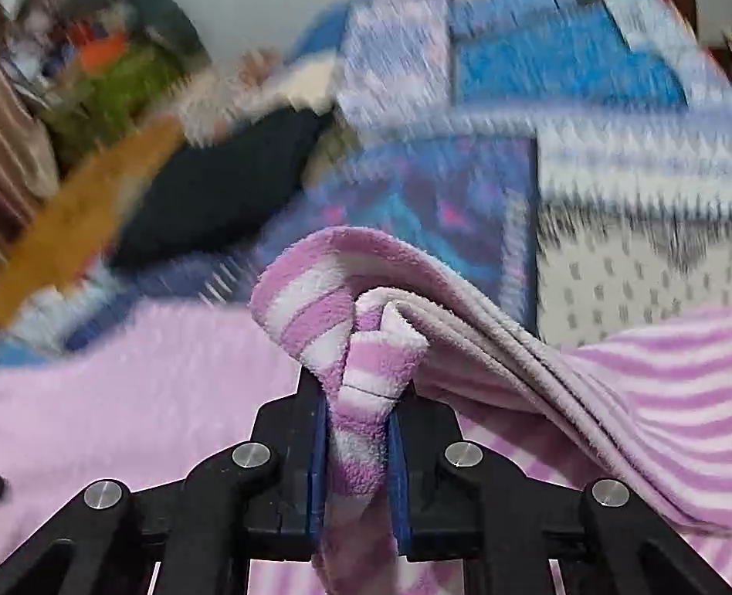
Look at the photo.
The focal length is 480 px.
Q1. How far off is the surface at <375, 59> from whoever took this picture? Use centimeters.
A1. 63.8 cm

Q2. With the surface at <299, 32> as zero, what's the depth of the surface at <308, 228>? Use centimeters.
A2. -117.9 cm

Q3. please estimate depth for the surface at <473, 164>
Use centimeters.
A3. 36.4 cm

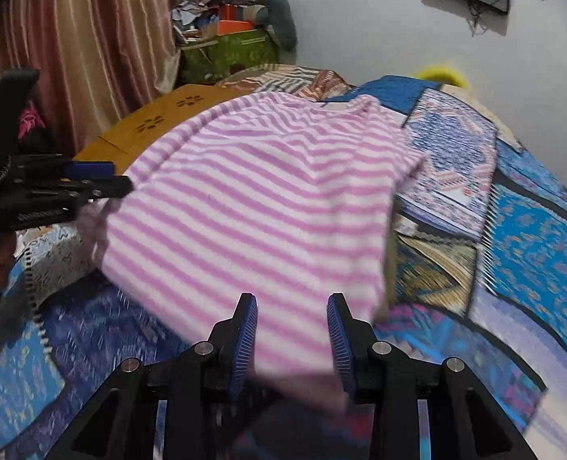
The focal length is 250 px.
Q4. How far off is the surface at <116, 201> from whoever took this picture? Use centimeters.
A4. 18.3 cm

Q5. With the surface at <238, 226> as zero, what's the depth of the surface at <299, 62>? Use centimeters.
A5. 114.3 cm

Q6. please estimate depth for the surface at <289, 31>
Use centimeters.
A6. 111.6 cm

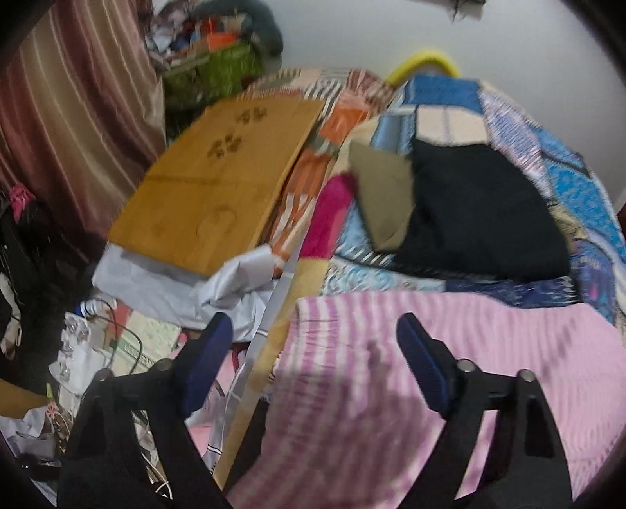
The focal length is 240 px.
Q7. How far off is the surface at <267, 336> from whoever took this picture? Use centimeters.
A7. 17.9 cm

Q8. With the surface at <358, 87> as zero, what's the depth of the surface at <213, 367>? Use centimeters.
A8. -57.7 cm

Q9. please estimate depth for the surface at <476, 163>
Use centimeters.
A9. 26.4 cm

